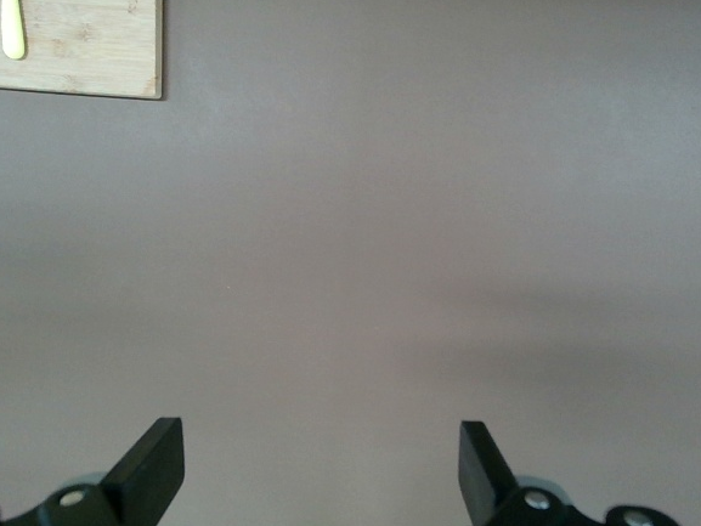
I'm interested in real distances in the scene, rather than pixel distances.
**What's the length of the vector from the point at 118,286 to the point at 174,97? Round it.**
24 cm.

**Need depth of the point at 531,250 from the camera. Round it.**
56 cm.

**How far does the point at 372,148 lie from the point of view of this shot? Round it.**
55 cm.

